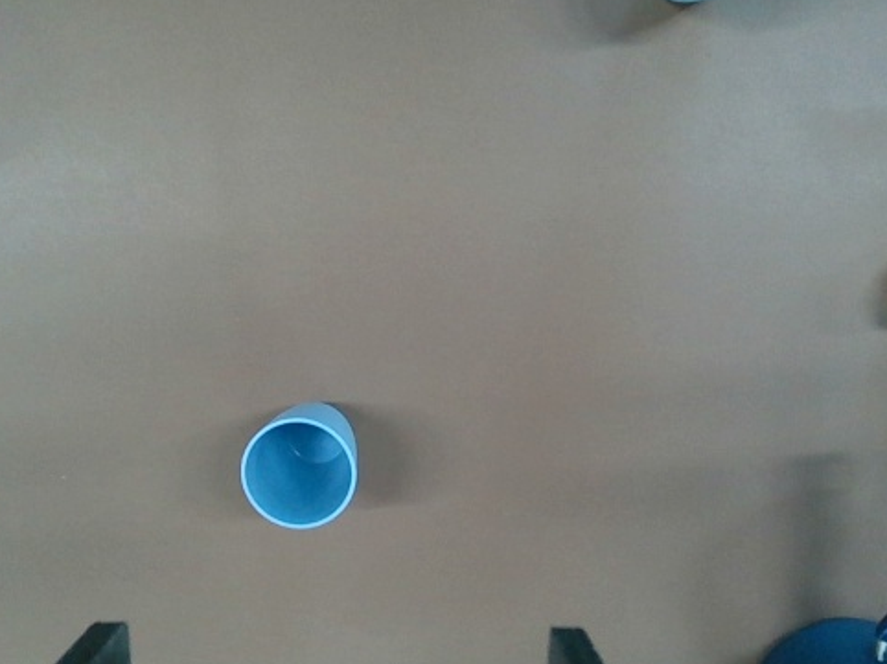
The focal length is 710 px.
How far is it, along the gripper's heading, from the fingertips to the outermost cup at pixel column 300, row 469? Answer in mm. Say it as you would aloud.

four hundred eight millimetres

Check: the outermost cup at pixel column 300, row 469 lies to the left of the end effector? Yes or no?

yes

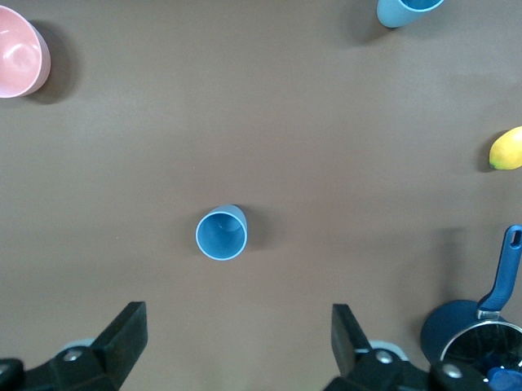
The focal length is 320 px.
How far is it, along the gripper's heading, from the fingertips to the outermost cup at pixel column 222, row 232? Answer in mm. Say it as you would aloud.

four hundred fifteen millimetres

Check: the outermost cup at pixel column 222, row 232 lies to the left of the end effector? Yes or no?

yes

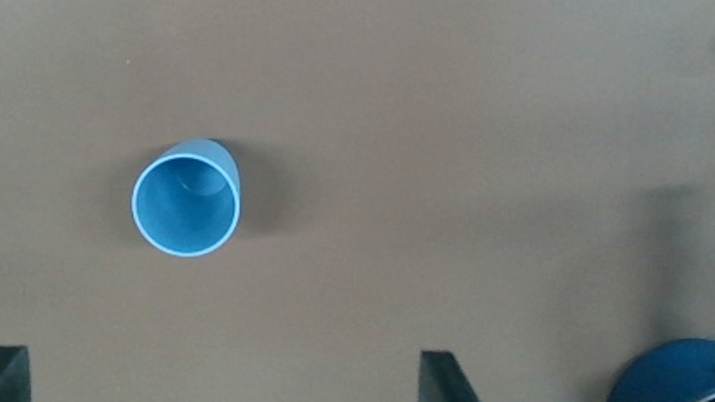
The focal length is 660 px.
How far is it, along the gripper's heading, from the fingertips to the outermost cup at pixel column 189, row 190? Answer in mm. Say it as you would aloud.

four hundred twenty millimetres

Check: the outermost cup at pixel column 189, row 190 lies to the left of the end effector? Yes or no?

yes

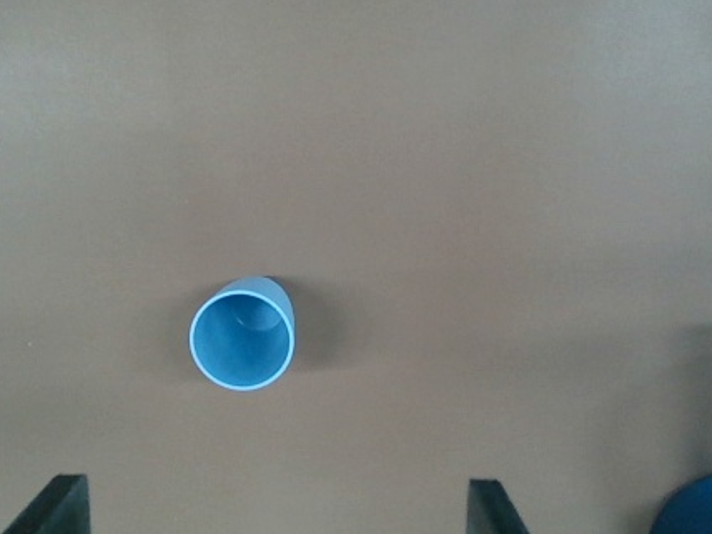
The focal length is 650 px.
How far is it, along the gripper's heading, from the fingertips to the outermost cup at pixel column 243, row 333? Answer in mm. Say it as you would aloud.

four hundred fourteen millimetres

Check: the outermost cup at pixel column 243, row 333 lies to the left of the end effector? Yes or no?

yes

